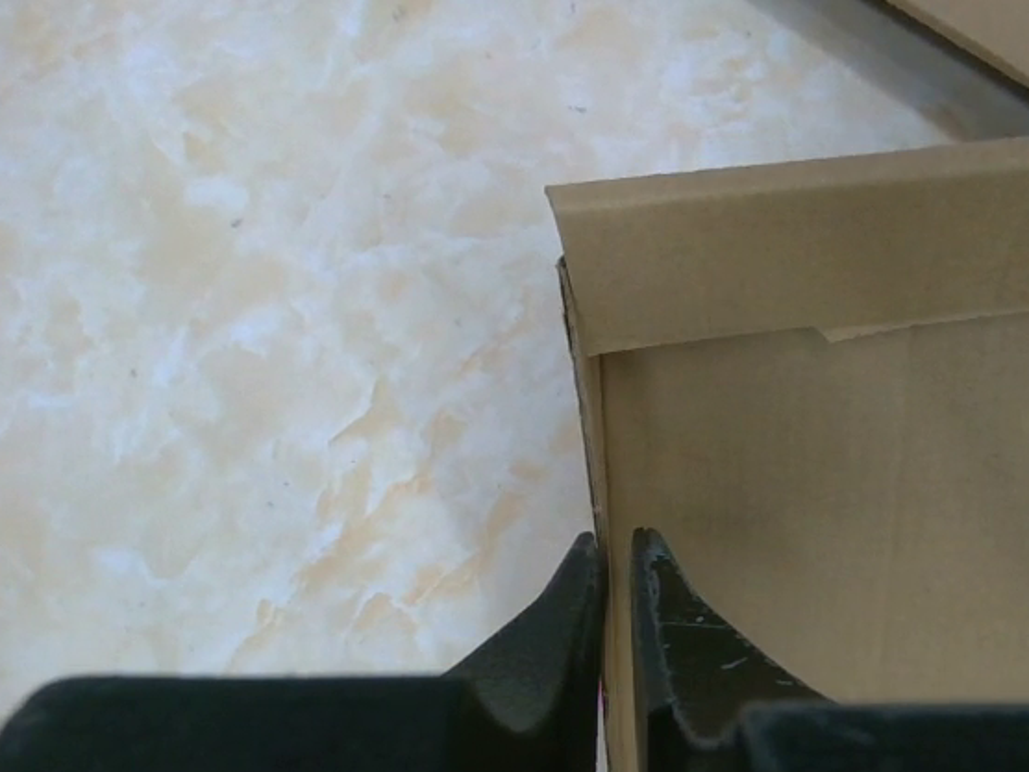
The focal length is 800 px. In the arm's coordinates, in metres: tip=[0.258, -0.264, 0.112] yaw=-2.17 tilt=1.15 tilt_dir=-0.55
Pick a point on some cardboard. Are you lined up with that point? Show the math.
Cardboard: at (987, 500)
Going straight down, the gripper lands at: (652, 597)
Error right in the image: about 0.071 m
Error up in the image: about 0.011 m
Image right, in the arm's axes = (cos(yaw), sin(yaw)) = (cos(-2.17), sin(-2.17)) = (-0.564, -0.826)
Image up, in the arm's axes = (-sin(yaw), cos(yaw)) = (0.826, -0.564)
Move = error right * image right + error up * image up = 0.071 * (-0.564, -0.826) + 0.011 * (0.826, -0.564) = (-0.031, -0.065) m
Goal = tip + move = (0.258, -0.264) + (-0.031, -0.065) = (0.227, -0.329) m
Length of the move = sqrt((-0.031)^2 + (-0.065)^2) = 0.072 m
Lined up (within 0.02 m)? 0.072 >= 0.02, so no
